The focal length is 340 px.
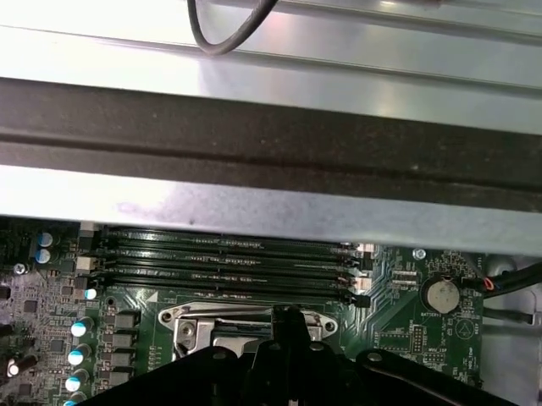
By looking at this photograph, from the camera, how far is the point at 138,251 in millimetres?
191

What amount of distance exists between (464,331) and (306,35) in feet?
0.72

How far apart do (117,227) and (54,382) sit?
0.308 feet

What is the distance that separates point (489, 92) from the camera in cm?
23.6

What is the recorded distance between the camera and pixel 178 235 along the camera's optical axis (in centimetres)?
19.3

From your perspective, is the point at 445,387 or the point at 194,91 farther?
the point at 194,91

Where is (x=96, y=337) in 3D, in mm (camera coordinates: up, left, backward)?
(-73, 98, -189)

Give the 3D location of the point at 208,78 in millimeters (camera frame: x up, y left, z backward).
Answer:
(86, 40, -219)

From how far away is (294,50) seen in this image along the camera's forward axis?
0.23 metres

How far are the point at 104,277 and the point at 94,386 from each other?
6.3cm

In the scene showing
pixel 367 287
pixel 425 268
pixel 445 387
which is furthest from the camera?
pixel 425 268

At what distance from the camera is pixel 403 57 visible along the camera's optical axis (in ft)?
0.77

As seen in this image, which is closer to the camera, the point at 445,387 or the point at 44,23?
the point at 445,387

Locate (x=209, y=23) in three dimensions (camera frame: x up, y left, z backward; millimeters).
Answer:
(124, 40, -222)

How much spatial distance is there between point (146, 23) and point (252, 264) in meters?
0.17

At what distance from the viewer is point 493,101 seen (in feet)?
0.77

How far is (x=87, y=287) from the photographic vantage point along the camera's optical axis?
172 mm

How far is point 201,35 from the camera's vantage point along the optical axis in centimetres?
21.1

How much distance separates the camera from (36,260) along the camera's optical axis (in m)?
0.19

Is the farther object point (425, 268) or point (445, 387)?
point (425, 268)

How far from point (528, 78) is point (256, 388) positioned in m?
0.28

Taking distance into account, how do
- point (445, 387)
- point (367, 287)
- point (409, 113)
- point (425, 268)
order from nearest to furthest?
point (445, 387) < point (367, 287) < point (425, 268) < point (409, 113)

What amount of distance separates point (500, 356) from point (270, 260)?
17.1 centimetres
